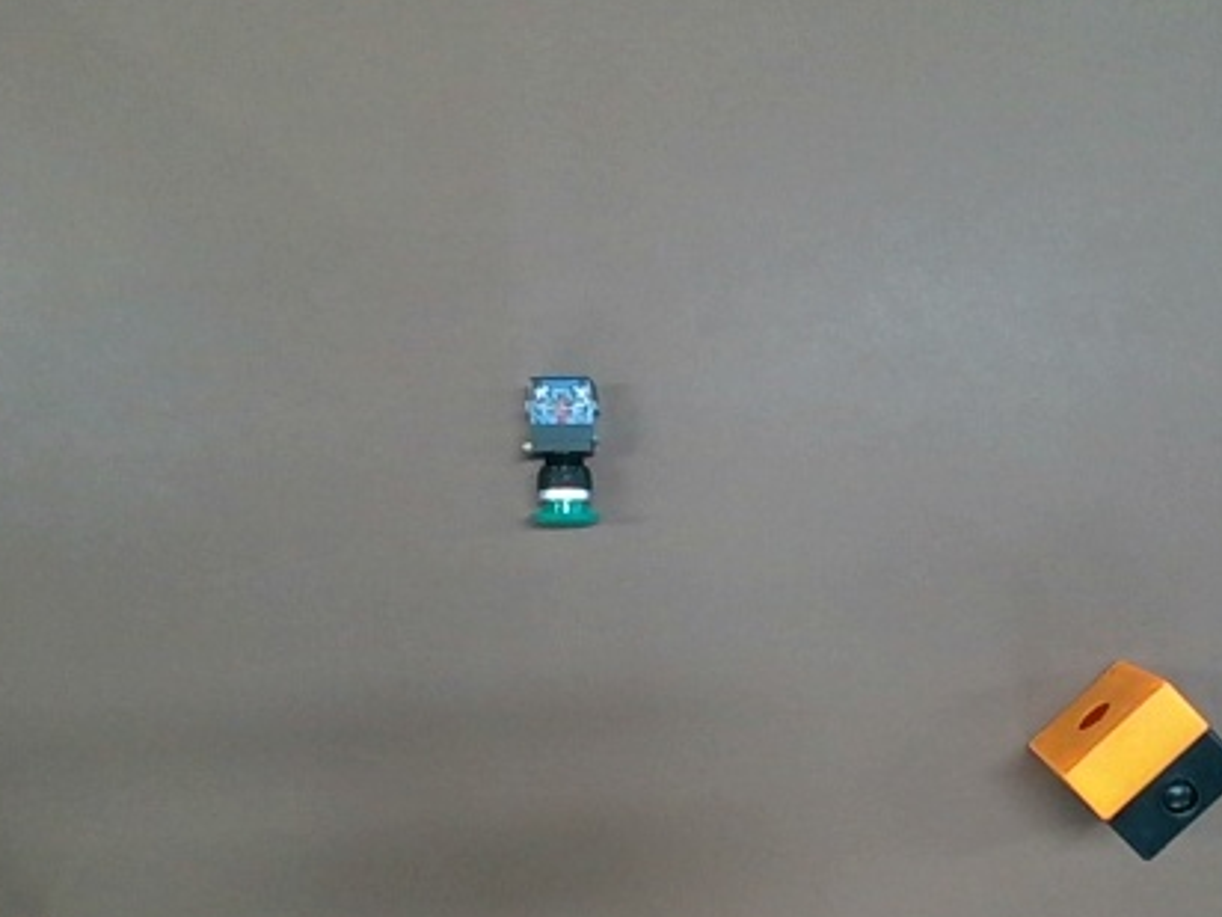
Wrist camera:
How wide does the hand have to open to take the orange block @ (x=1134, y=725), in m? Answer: The orange block @ (x=1134, y=725) has a width of 0.071 meters.
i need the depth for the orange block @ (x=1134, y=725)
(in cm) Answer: The distance from the camera to the orange block @ (x=1134, y=725) is 58.0 centimeters.
